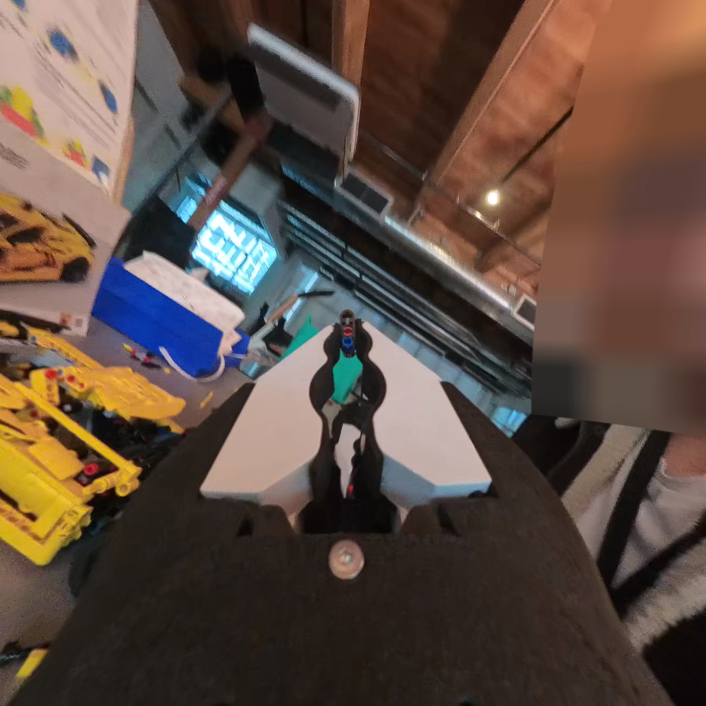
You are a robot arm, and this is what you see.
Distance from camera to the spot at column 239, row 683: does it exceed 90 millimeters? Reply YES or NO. NO
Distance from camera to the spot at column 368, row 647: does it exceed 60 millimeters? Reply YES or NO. NO
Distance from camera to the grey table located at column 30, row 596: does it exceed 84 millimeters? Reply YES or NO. YES
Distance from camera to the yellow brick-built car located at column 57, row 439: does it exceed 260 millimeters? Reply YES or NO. NO
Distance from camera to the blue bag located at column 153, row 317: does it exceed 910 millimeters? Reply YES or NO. NO
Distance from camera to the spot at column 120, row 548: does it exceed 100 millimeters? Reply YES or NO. NO
